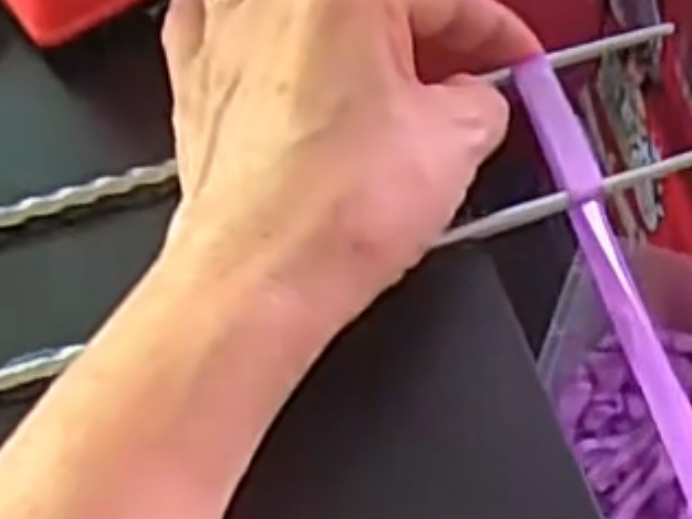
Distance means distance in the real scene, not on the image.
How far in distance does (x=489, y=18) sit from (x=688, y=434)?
0.13 metres

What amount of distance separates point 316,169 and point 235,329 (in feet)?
0.14

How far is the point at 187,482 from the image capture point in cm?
25.8

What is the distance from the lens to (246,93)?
306mm

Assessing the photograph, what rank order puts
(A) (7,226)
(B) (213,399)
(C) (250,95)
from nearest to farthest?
(B) (213,399)
(C) (250,95)
(A) (7,226)

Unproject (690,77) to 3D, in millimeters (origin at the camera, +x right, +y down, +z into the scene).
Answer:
(191, -101, 672)

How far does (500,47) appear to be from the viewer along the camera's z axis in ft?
1.17

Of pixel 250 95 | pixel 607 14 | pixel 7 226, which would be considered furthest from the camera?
pixel 607 14

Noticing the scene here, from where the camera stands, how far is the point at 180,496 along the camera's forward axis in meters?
0.26

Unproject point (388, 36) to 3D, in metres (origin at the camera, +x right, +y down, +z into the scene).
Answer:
(0.011, -0.055, 0.310)

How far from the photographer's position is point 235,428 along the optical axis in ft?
0.88

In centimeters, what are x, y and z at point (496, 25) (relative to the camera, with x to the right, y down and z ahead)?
(4.3, -6.7, 35.4)

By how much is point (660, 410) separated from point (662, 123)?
0.45 meters

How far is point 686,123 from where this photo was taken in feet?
2.27

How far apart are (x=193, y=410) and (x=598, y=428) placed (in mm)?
492

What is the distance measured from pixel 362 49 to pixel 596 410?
0.46 m

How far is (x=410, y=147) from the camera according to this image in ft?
0.96

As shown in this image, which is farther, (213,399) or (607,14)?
(607,14)

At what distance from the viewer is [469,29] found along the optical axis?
0.35 meters

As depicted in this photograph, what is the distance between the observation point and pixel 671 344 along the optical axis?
74.7cm

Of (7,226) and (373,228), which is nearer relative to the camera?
(373,228)
